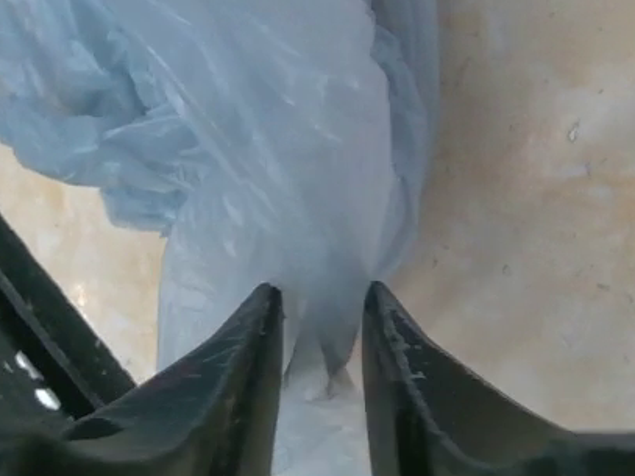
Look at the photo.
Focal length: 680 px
Query: Are the camera and the spot at pixel x=269, y=31 less than 40 centimetres apart? Return a boolean.
Result: True
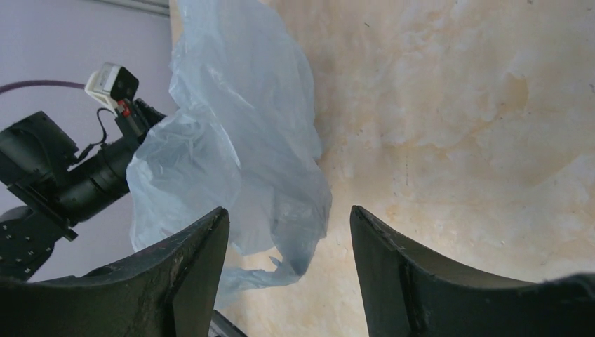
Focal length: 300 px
Query: Are the camera and the spot at pixel x=385, y=92 less than 60 centimetres apart? Return a boolean.
Result: True
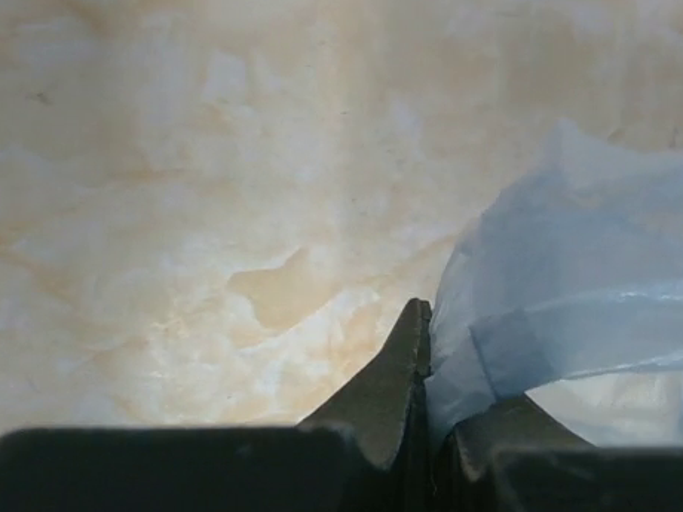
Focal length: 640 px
Query: Are the camera and the spot at pixel x=275, y=60 less than 50 centimetres apart? Return a boolean.
Result: True
